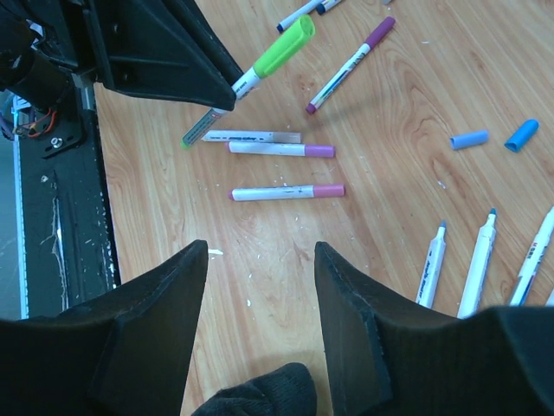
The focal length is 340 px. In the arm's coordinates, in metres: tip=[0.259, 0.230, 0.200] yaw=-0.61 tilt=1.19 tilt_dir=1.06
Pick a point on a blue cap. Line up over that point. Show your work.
Blue cap: pixel (525, 132)
Going straight down, the gripper lands at: (310, 285)
Offset right in the picture ~ 0.203 m
Offset up in the picture ~ 0.131 m
Picture right, in the arm's axes = (cos(yaw), sin(yaw)) = (cos(-0.61), sin(-0.61)) = (0.820, -0.573)
Picture up, in the arm's axes = (-sin(yaw), cos(yaw)) = (0.573, 0.820)
Move = offset right * picture right + offset up * picture up = 0.203 * (0.820, -0.573) + 0.131 * (0.573, 0.820) = (0.242, -0.009) m
Target = tip + move = (0.259, 0.230) + (0.242, -0.009) = (0.501, 0.221) m
Distance to move = sqrt(0.242**2 + (-0.009)**2) = 0.242 m
Lined up before the move (within 0.02 m)? 0.242 >= 0.02, so no
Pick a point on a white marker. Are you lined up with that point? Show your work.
White marker: pixel (435, 255)
Going straight down, the gripper lands at: (310, 285)
Offset right in the picture ~ 0.112 m
Offset up in the picture ~ 0.022 m
Picture right, in the arm's axes = (cos(yaw), sin(yaw)) = (cos(-0.61), sin(-0.61)) = (0.820, -0.573)
Picture up, in the arm's axes = (-sin(yaw), cos(yaw)) = (0.573, 0.820)
Move = offset right * picture right + offset up * picture up = 0.112 * (0.820, -0.573) + 0.022 * (0.573, 0.820) = (0.104, -0.046) m
Target = tip + move = (0.259, 0.230) + (0.104, -0.046) = (0.363, 0.184) m
Distance to move = sqrt(0.104**2 + (-0.046)**2) = 0.114 m
Lined up (within 0.02 m)? 0.114 >= 0.02, so no
